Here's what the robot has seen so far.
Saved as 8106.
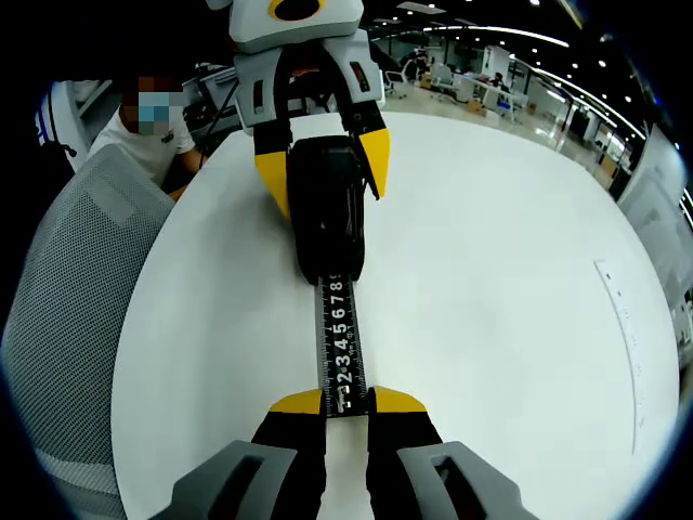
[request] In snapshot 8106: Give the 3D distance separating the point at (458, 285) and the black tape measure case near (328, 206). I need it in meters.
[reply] roughly 0.11 m
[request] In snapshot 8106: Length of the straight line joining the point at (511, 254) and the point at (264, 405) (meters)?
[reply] 0.24 m
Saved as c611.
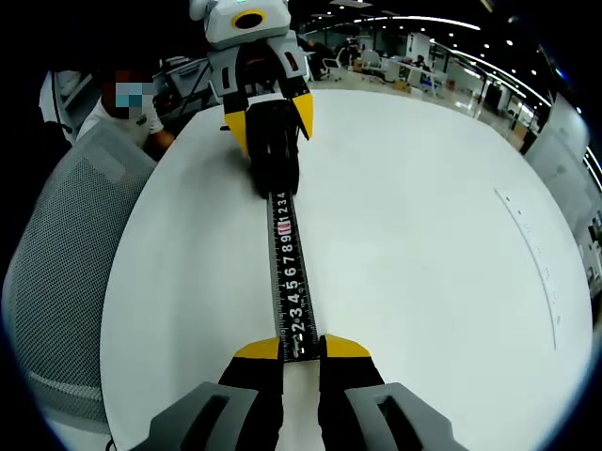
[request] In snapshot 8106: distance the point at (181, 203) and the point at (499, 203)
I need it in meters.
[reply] It comes to 0.42 m.
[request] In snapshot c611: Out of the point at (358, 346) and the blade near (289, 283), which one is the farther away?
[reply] It would be the blade near (289, 283).
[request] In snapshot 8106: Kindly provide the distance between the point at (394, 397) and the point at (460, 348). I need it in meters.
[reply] That's roughly 0.07 m.
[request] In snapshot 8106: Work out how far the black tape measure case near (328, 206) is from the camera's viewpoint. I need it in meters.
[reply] Looks like 0.12 m.
